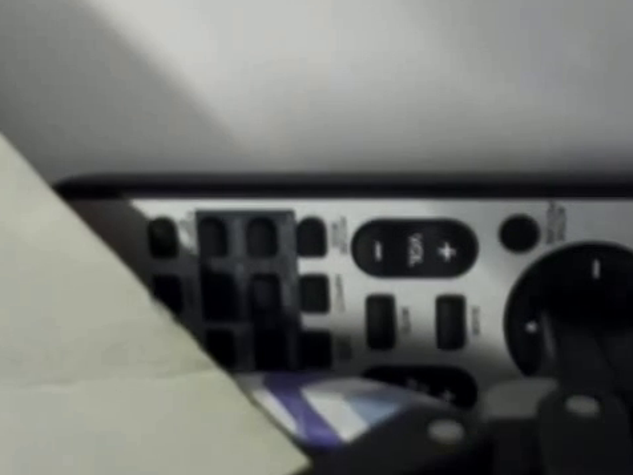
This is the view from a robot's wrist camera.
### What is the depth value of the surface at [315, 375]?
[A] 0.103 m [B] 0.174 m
B

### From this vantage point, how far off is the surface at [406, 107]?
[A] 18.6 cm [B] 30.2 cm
A

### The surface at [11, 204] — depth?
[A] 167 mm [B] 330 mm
A

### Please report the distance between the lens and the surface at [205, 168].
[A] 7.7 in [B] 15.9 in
A

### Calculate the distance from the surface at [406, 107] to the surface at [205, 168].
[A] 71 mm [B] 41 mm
B

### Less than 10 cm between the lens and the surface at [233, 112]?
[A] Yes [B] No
B

